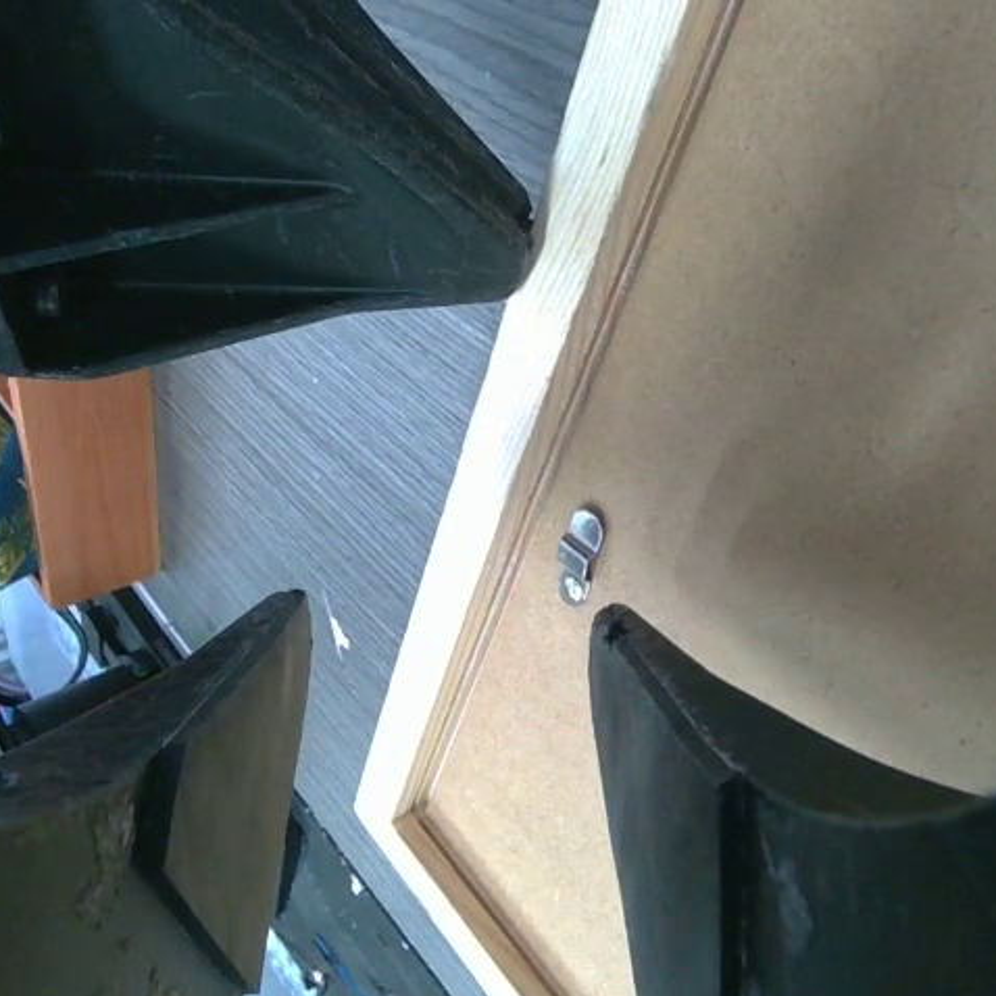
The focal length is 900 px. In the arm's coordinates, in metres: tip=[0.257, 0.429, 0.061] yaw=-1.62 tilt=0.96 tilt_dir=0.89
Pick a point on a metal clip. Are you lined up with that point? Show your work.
Metal clip: pixel (582, 540)
Spot straight below the gripper: (622, 549)
Offset right in the picture ≈ -0.009 m
Offset up in the picture ≈ 0.001 m
Picture right, in the arm's axes = (cos(yaw), sin(yaw)) = (cos(-1.62), sin(-1.62)) = (-0.049, -0.999)
Picture up, in the arm's axes = (-sin(yaw), cos(yaw)) = (0.999, -0.049)
Move = offset right × picture right + offset up × picture up = -0.009 × (-0.049, -0.999) + 0.001 × (0.999, -0.049) = (0.001, 0.009) m
Target = tip + move = (0.257, 0.429) + (0.001, 0.009) = (0.258, 0.438) m
Distance to move = √(0.001² + 0.009²) = 0.009 m
Lined up (within 0.02 m)? 0.009 < 0.02, so yes
